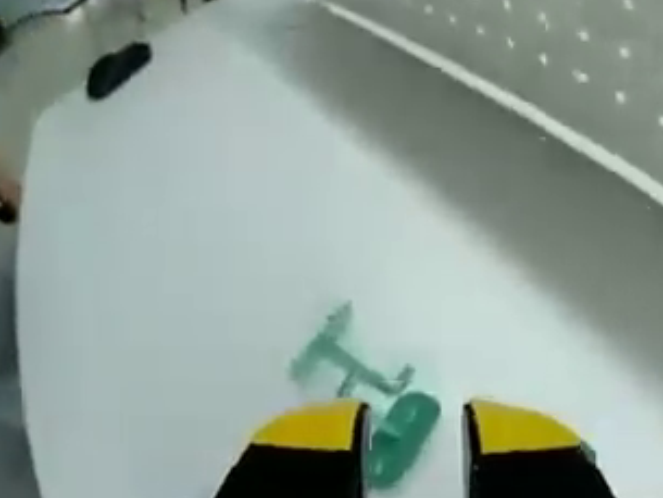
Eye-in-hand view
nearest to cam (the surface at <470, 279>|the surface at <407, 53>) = the surface at <470, 279>
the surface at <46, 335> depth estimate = 282 millimetres
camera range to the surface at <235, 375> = 220 millimetres
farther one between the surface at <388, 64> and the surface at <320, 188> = the surface at <388, 64>
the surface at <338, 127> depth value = 305 millimetres
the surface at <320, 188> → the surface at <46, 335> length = 225 millimetres
